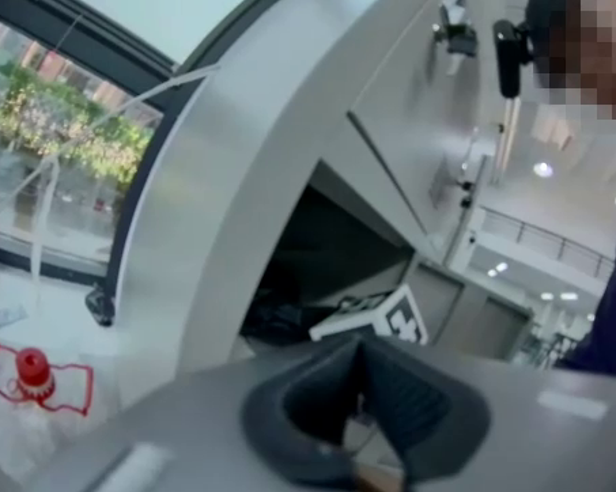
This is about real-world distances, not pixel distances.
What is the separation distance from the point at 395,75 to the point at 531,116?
17.789 ft

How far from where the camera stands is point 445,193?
0.886 feet

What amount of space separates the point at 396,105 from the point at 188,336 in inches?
7.19

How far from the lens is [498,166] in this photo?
3655mm

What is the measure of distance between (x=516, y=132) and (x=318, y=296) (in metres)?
5.88

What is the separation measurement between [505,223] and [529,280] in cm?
187.1

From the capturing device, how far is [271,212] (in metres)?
0.09

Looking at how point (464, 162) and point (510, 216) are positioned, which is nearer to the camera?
point (464, 162)

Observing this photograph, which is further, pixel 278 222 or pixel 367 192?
pixel 367 192

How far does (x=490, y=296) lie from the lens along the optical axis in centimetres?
23.2

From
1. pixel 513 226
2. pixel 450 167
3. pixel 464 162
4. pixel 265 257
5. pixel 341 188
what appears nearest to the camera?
pixel 265 257

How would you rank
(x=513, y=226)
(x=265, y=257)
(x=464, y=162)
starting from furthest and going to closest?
(x=513, y=226) > (x=464, y=162) > (x=265, y=257)

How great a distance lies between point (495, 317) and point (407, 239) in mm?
210

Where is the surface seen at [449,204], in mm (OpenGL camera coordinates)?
(259, 77, -316)

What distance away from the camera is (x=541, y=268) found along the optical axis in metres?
3.19

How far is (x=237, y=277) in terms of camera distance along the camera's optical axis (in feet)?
0.32

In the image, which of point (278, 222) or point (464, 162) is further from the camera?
point (464, 162)

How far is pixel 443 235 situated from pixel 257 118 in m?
0.43

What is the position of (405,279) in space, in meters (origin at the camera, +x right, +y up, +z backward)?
(0.141, -0.051, -0.274)

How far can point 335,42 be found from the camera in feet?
0.23

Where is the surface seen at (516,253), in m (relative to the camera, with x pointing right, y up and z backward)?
(5.439, -0.296, -3.714)

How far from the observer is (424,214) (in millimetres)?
234

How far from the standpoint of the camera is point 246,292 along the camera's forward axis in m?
0.10
